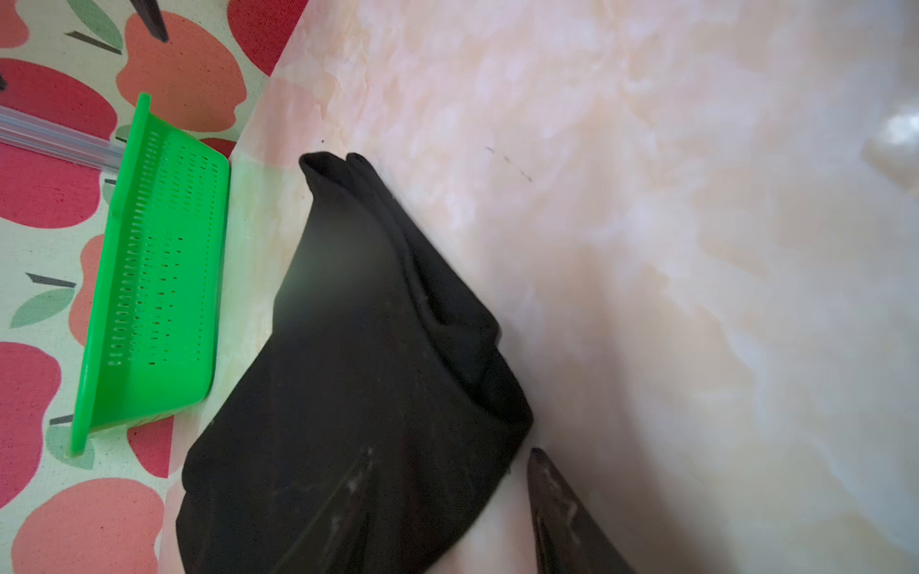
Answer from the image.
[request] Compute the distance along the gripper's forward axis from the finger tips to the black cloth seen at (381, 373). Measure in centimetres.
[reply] About 4.7 cm
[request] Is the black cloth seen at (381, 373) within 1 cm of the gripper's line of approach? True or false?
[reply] False
